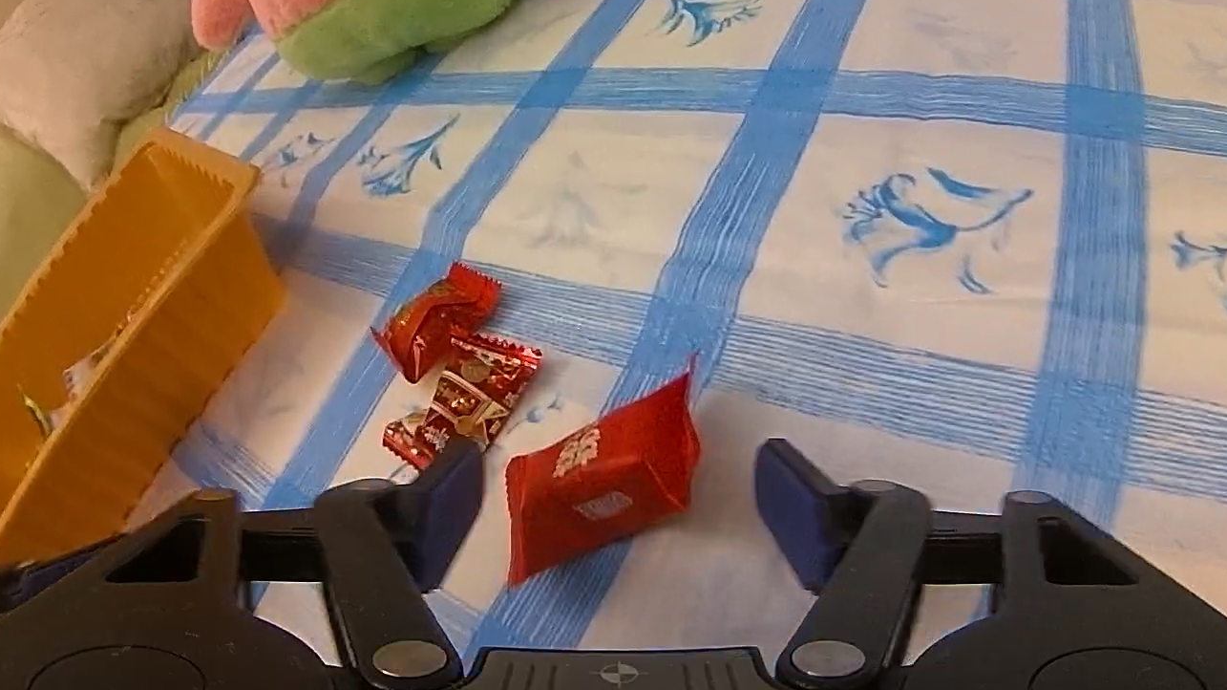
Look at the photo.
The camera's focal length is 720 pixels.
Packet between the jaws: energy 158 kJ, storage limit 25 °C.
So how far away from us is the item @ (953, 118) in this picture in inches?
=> 8.6 inches
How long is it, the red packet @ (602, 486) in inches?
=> 2.0 inches
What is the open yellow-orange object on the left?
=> A plastic basket or bin
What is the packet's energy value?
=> 158 kJ
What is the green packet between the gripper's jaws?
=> The packet between the gripper's jaws is red, not green.
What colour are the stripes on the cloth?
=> The stripes on the cloth are blue.
